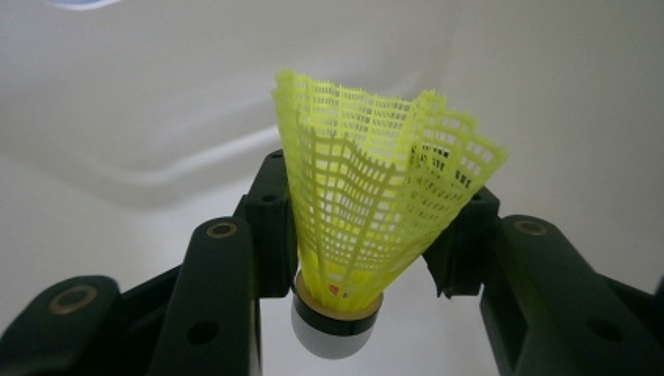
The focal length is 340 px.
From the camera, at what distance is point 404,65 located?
0.628ft

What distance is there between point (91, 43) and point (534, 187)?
10.18 inches

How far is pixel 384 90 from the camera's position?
18.9cm

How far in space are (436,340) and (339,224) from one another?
0.14 meters

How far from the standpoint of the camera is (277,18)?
189 millimetres

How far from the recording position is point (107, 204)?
7.25 inches

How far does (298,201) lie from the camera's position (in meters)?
0.08

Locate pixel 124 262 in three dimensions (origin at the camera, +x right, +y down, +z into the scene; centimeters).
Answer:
(-11.4, 4.1, 18.5)

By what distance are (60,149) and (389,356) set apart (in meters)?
0.21

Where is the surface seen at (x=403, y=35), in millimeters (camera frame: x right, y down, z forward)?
(40, -87, 192)

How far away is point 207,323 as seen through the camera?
0.170 ft

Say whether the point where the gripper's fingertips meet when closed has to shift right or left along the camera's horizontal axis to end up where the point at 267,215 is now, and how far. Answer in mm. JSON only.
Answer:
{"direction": "left", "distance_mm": 20}

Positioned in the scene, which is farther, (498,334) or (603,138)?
(603,138)

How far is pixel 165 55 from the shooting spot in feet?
0.60

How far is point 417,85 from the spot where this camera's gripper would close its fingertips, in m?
0.11

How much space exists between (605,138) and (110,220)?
279 millimetres

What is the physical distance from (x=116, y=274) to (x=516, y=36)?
0.26m

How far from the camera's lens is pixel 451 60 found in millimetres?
191

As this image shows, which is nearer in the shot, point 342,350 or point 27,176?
point 342,350

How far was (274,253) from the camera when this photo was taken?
0.08m

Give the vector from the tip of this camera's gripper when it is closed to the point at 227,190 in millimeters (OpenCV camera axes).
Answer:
(-62, 6, 79)

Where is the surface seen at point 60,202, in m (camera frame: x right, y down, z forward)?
(-0.151, 0.008, 0.187)

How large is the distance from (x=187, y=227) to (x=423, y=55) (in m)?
0.16

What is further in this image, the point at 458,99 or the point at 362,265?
the point at 458,99

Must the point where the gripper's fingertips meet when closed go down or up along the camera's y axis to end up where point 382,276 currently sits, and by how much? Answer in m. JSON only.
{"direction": "down", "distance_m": 0.026}
